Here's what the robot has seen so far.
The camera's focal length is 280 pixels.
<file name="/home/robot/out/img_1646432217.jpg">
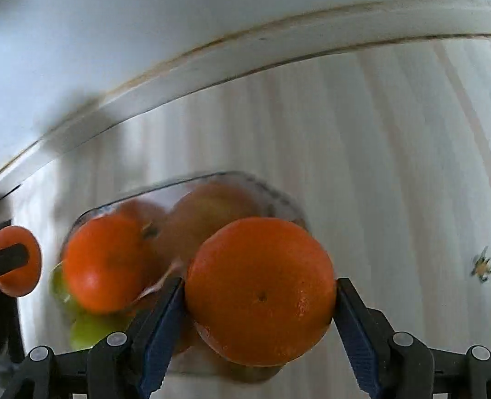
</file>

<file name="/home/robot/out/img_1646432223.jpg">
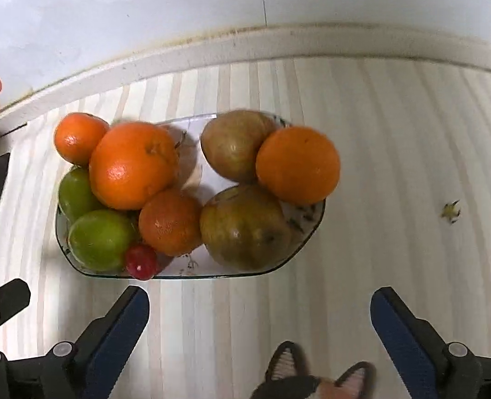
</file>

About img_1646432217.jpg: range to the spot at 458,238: 18 cm
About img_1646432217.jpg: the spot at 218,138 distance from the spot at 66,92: 19 cm
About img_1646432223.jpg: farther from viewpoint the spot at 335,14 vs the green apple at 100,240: the spot at 335,14
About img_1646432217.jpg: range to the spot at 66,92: 25 cm
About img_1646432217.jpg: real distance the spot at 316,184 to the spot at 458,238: 13 cm
